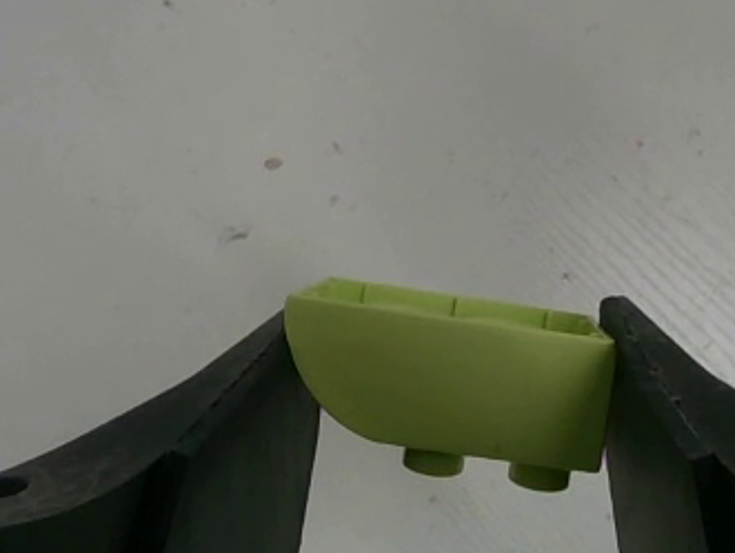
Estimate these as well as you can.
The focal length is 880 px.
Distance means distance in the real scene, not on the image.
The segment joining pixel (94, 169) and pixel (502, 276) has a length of 144 mm.
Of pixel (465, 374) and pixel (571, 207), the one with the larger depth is pixel (571, 207).
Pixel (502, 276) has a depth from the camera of 293 mm.
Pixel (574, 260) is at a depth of 291 mm.
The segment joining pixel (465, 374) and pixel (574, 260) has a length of 176 mm.
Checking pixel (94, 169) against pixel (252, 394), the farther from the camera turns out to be pixel (94, 169).
